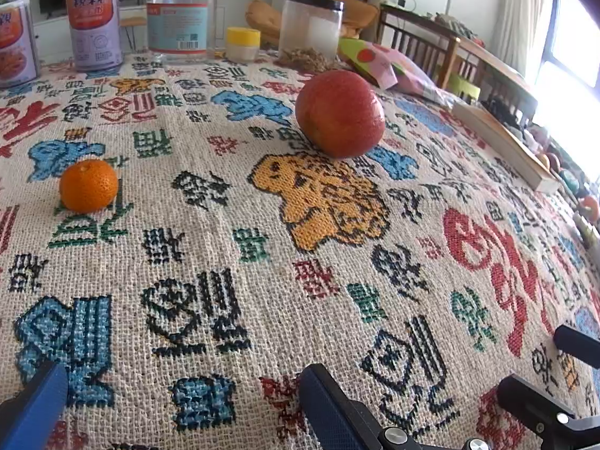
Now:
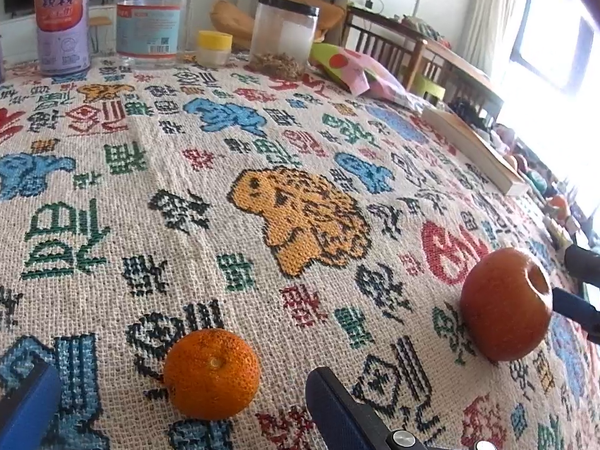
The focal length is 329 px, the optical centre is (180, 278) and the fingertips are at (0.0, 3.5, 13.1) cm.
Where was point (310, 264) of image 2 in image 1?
[325, 240]
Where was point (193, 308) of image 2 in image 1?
[206, 275]
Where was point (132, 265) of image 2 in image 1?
[152, 236]
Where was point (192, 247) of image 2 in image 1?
[209, 221]
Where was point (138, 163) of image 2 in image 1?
[164, 148]
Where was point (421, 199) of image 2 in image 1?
[444, 186]
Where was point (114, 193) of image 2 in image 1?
[140, 174]
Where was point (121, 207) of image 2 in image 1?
[145, 186]
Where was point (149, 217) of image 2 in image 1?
[171, 195]
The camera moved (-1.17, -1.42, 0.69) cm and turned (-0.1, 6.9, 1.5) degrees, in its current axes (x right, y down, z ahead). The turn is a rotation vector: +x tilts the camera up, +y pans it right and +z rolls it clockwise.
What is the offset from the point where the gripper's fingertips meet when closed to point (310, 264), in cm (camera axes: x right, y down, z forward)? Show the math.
Match in image 1: (325, 240)
Lens distortion: too large to triangulate
Depth by eye ~ 16.2 cm
Right of the camera ~ 6.8 cm
Down from the camera ~ -0.8 cm
Offset = (right, down, depth) - fingertips = (6.8, -0.8, 16.2) - (0.0, 3.5, 13.1) = (6.8, -4.3, 3.1) cm
Would closing now pinch that exact spot? no
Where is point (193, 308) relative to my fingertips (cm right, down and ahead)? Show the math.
Match in image 1: (206, 275)
Lens distortion: small
Without the rotation = (206, 275) rotated by (0.1, -6.9, -1.5) degrees = (166, 274)
Shift in y = 274 - 308 = -34 px
Pixels from centre = 274 - 278 = -4 px
Depth = (focal length * move down - pixels from centre * move ahead) / shift = (329 * (-1.42) - (-4) * 0.69) / (-34) = (-467.18 - (-2.76)) / (-34) = -464.42 / (-34) = 13.7 cm
Right of the camera = (x - centre x) * depth / focal length = (193 - 180) * 13.7 / 329 = 0.5 cm
Down from the camera = (y - centre y) * depth / focal length = (308 - 278) * 13.7 / 329 = 1.2 cm
Offset = (right, down, depth) - fingertips = (0.5, 1.2, 13.7) - (0.0, 3.5, 13.1) = (0.5, -2.3, 0.6) cm
Would closing now pinch that exact spot? no
